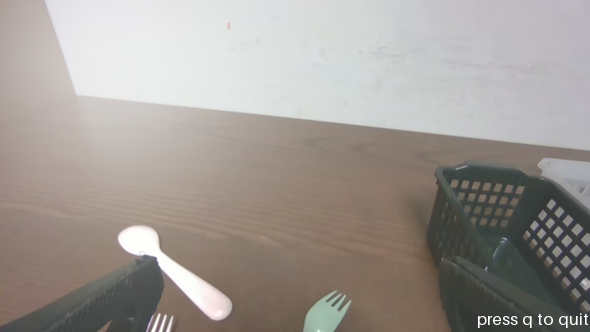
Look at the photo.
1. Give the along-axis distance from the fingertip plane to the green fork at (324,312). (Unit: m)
0.100
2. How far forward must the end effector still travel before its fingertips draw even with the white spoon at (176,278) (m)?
0.133
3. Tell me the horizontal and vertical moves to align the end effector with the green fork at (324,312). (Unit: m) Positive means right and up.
[0.024, -0.147]
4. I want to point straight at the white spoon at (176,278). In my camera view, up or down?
down
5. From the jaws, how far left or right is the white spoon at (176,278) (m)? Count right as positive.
-0.112
